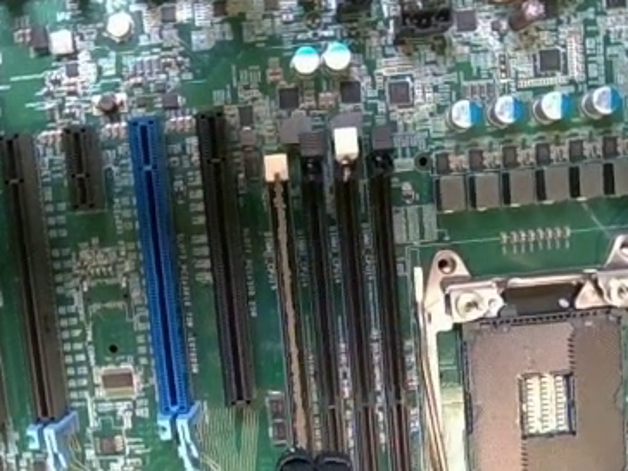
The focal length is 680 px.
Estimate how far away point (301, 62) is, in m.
0.198
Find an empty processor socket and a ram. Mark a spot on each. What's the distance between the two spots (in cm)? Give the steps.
Empty processor socket: pixel (546, 399), depth ≈ 21.2 cm
Ram: pixel (283, 313), depth ≈ 21.2 cm
Offset in the image plane ≈ 8.7 cm
Depth offset = 21.2 - 21.2 = 0.0 cm
Total distance = √(offset in the image plane² + depth offset²) = √(8.7² + 0.0²) = 8.7 cm
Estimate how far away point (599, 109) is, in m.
0.197
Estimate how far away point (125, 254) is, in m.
0.214
